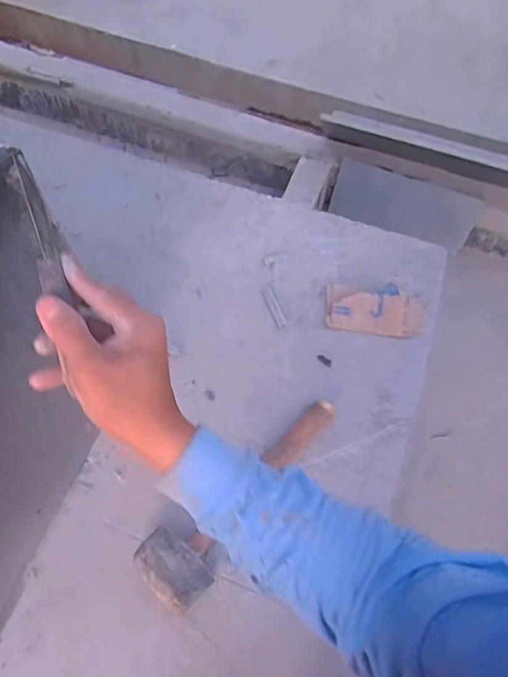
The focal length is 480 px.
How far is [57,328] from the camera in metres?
0.325

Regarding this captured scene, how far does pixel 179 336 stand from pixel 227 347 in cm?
8.2

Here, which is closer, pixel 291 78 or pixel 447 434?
pixel 447 434

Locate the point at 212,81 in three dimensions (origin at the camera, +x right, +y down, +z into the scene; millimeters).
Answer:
(-189, -1166, 2169)

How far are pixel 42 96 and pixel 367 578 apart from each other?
223.3 centimetres

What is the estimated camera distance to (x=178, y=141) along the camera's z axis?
6.173 feet

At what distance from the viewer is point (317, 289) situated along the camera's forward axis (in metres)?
0.820

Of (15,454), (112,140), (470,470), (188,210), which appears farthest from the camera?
(112,140)

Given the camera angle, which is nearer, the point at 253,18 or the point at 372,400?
the point at 372,400

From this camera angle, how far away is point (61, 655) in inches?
22.90

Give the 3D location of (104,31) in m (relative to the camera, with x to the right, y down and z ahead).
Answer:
(-0.690, -1.417, 2.209)

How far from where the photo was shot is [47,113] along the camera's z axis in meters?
2.048

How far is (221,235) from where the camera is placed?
87.6 centimetres

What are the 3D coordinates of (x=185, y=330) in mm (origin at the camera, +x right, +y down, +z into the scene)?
(-111, -13, 781)

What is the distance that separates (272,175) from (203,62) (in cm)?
75.4

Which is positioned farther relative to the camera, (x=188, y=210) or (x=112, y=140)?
(x=112, y=140)

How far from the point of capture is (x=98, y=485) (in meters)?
0.667

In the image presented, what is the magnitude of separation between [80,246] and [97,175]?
0.553 ft

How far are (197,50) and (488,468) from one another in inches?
81.03

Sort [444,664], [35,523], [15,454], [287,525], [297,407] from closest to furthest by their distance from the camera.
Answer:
[444,664] → [287,525] → [15,454] → [35,523] → [297,407]

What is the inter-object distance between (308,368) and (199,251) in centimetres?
29.6

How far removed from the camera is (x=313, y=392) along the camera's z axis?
0.737 m

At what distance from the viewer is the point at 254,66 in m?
2.086
